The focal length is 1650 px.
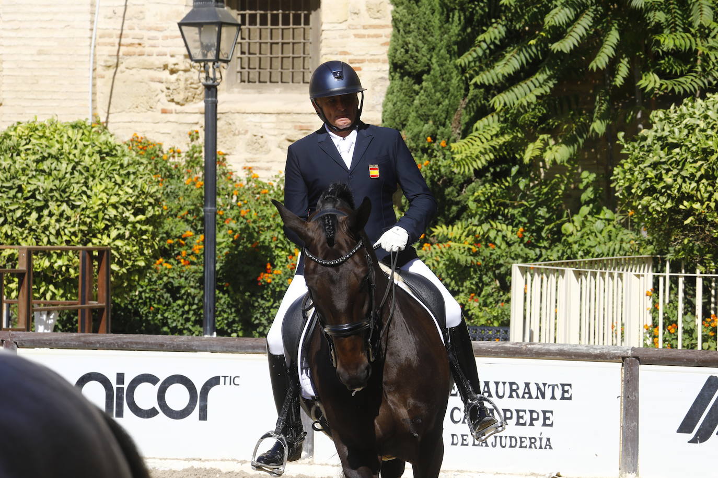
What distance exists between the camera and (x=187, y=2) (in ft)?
93.1

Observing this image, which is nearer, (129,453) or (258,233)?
(129,453)

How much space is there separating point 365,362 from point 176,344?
7579mm

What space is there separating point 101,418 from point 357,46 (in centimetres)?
2528

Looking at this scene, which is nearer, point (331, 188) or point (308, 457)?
point (331, 188)

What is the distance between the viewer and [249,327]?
79.2ft

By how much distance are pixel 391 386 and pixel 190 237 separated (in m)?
16.4

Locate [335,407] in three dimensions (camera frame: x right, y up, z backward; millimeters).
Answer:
(-123, -871, -8492)

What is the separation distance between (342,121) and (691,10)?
12.3 meters

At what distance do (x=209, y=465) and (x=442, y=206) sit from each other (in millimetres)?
11065

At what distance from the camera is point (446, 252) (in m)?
22.6

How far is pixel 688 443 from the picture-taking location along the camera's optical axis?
13.3 meters

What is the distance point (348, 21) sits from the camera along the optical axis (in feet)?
90.2

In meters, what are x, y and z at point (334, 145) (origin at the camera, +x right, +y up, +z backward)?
(-0.14, 0.56, -9.80)

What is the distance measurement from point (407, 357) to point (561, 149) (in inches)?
586

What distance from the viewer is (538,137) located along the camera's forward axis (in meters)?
25.2

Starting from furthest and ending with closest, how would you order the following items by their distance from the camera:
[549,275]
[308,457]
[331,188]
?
[549,275], [308,457], [331,188]

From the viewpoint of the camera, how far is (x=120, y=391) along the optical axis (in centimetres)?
1507

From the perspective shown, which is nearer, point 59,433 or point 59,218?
point 59,433

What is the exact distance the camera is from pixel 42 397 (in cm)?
206

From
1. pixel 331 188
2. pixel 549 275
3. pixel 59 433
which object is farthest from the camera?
pixel 549 275

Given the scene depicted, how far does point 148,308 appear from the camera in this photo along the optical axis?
79.6 ft

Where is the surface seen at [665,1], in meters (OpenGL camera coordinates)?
(3.98, 3.09, -21.42)
